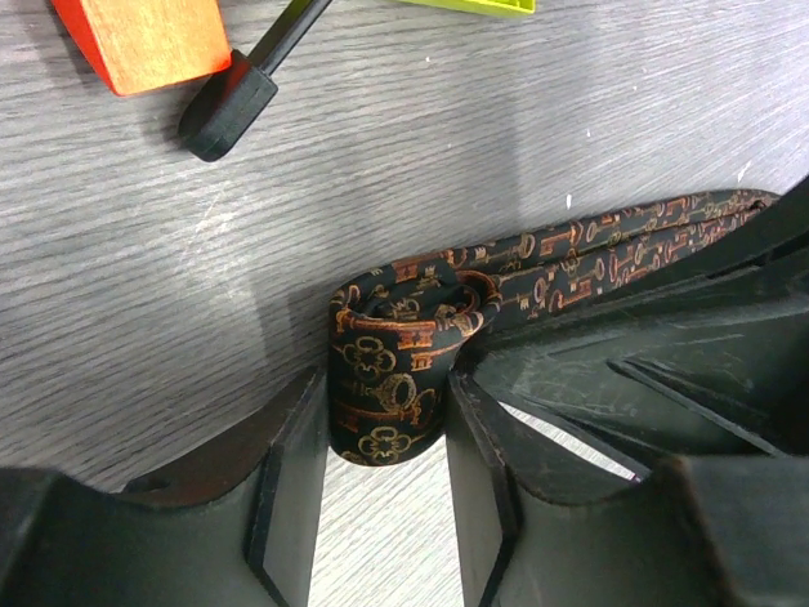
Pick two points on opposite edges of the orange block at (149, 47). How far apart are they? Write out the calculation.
Physical size ~ 2.5 cm
Opposite edges: (79, 47), (228, 47)
Size in pixels = 228 - 79 = 149 px
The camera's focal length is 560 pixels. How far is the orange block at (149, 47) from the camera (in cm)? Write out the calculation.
Depth = focal length * physical size / size in pixels = 560 * 2.5 / 149 = 9.4 cm
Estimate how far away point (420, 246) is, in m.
0.173
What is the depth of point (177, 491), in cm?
6.7
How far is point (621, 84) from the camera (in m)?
0.242
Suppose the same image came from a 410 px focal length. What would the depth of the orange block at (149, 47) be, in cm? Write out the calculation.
Depth = focal length * physical size / size in pixels = 410 * 2.5 / 149 = 6.9 cm
